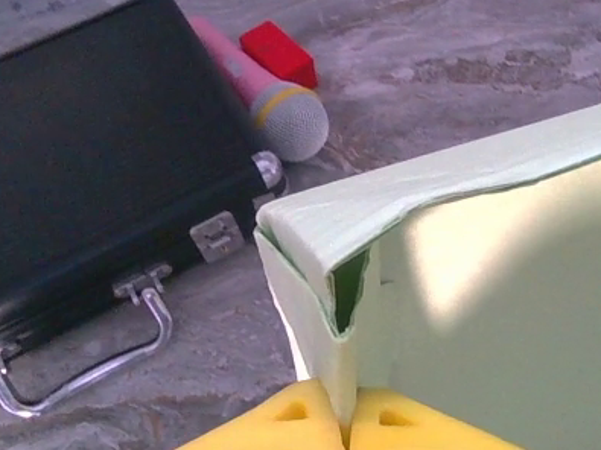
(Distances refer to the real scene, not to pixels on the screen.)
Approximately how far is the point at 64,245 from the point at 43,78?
13.9cm

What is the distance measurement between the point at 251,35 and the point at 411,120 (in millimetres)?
142

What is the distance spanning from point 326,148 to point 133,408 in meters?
0.212

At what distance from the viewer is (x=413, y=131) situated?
42.6cm

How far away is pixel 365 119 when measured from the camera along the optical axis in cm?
43.8

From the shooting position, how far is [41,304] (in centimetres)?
33.9

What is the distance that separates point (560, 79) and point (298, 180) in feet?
0.691

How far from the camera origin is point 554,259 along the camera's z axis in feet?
0.447

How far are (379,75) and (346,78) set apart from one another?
2.6cm

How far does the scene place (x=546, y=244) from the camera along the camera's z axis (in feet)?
0.439

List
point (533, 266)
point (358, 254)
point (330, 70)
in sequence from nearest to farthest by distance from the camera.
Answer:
point (358, 254) < point (533, 266) < point (330, 70)

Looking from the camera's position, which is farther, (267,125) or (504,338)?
(267,125)

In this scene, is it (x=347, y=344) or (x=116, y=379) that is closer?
(x=347, y=344)

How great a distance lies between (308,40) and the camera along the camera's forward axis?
49.0 cm

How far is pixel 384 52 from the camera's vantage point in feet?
1.542

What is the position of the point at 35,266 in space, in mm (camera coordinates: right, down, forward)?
(-145, 23, 337)

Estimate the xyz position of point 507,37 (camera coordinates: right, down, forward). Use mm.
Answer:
(165, -150, 460)

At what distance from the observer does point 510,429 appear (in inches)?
6.05

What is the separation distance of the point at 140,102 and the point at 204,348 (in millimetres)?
161

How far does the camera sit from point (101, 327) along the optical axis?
0.382 m

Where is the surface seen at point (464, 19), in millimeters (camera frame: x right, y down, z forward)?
(135, -170, 477)

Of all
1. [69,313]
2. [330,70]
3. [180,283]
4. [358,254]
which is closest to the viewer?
[358,254]

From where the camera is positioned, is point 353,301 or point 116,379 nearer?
point 353,301
